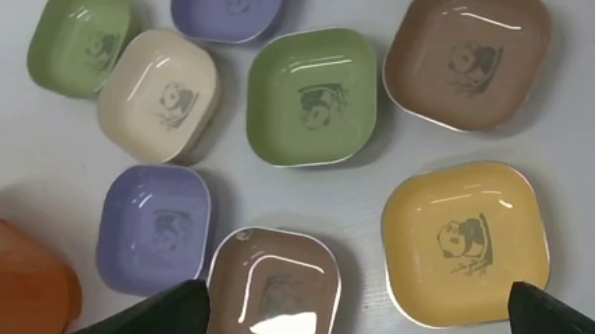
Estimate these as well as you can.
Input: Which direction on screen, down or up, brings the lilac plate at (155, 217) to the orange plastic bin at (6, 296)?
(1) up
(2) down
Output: 2
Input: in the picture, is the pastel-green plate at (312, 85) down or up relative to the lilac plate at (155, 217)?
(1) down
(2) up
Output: 2
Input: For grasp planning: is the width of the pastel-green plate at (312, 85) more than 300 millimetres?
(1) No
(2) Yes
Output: 1
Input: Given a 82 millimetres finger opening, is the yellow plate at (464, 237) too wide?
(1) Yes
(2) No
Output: 1
